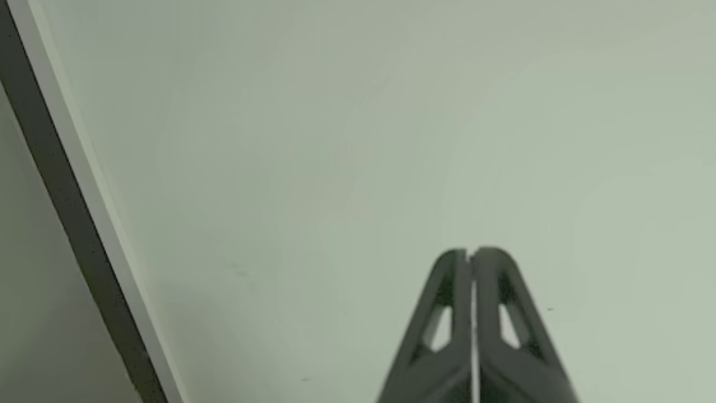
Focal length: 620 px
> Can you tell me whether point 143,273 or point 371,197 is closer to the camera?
Comparing point 143,273 and point 371,197, the smaller distance from the camera belongs to point 371,197.
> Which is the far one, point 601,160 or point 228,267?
Ranking point 601,160 and point 228,267 by depth, the farther comes out as point 228,267.
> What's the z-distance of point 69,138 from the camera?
In this image, the depth of point 69,138 is roughly 0.745 m.
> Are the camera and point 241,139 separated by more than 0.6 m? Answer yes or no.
Yes
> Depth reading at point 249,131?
The range from the camera to point 249,131 is 0.718 m.
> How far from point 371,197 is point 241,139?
Point 241,139 and point 371,197 are 0.158 m apart.
